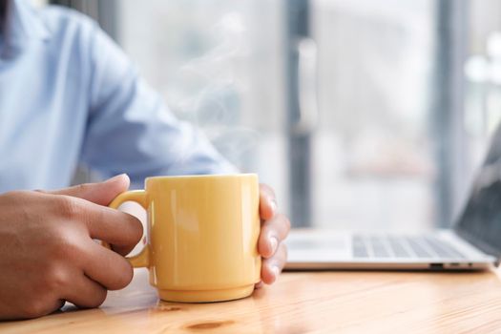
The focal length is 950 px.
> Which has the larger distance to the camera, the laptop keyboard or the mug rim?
laptop keyboard
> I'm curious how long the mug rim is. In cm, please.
8.5
